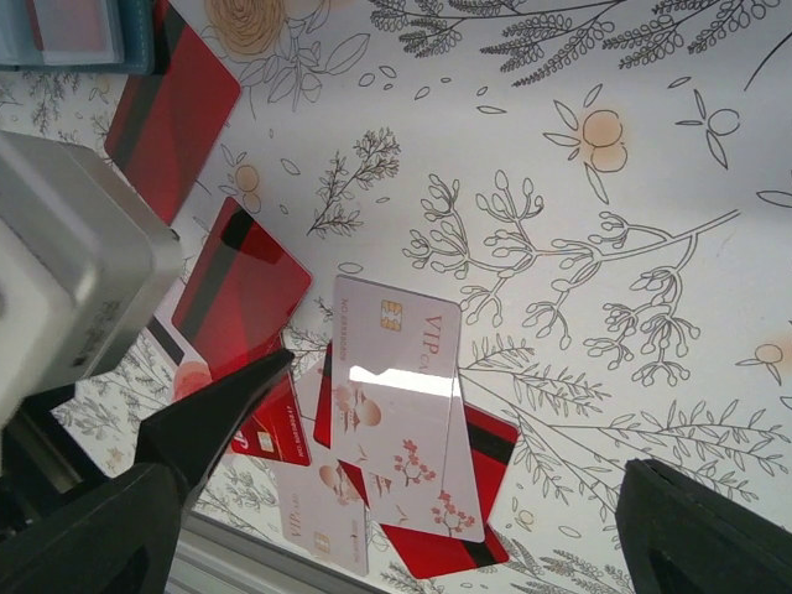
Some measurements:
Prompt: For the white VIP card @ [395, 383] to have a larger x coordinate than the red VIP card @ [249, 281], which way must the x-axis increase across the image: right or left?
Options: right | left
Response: right

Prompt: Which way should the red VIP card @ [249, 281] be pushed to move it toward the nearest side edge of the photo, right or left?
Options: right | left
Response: left

